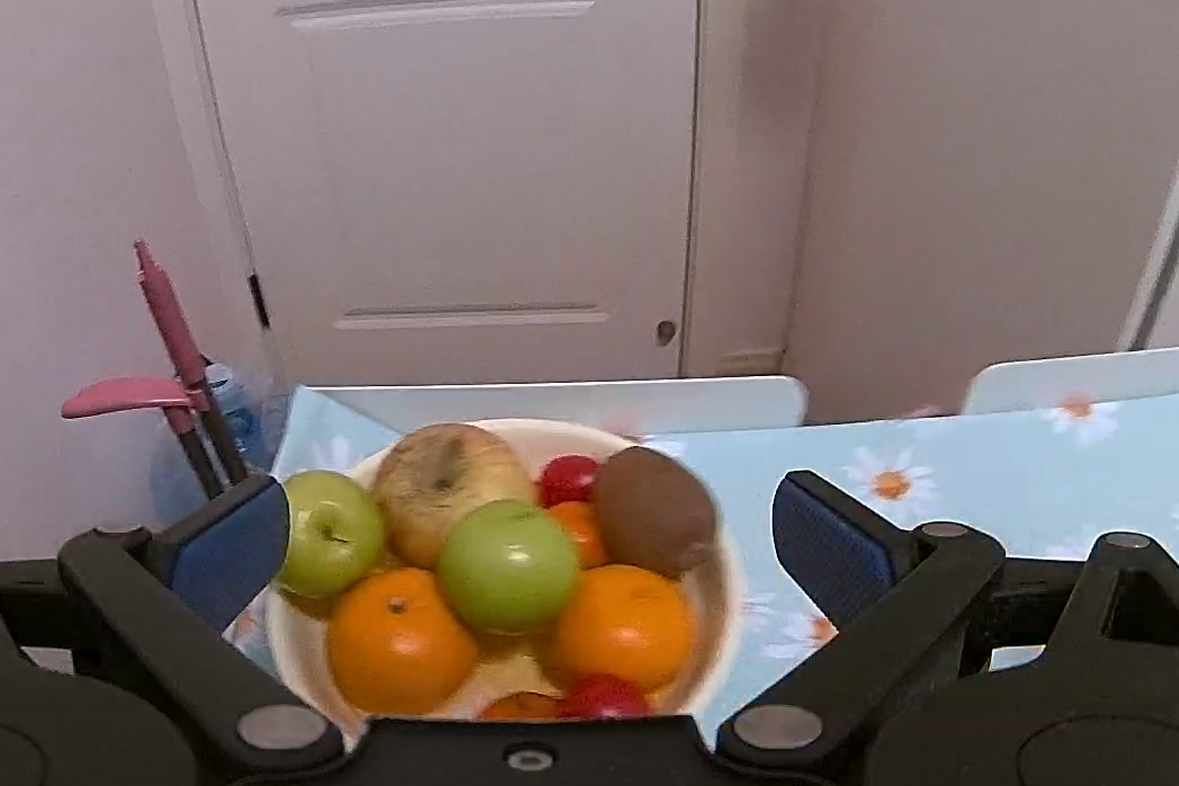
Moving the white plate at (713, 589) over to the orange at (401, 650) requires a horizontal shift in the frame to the left.
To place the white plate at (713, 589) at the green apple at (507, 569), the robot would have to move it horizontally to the left in the image.
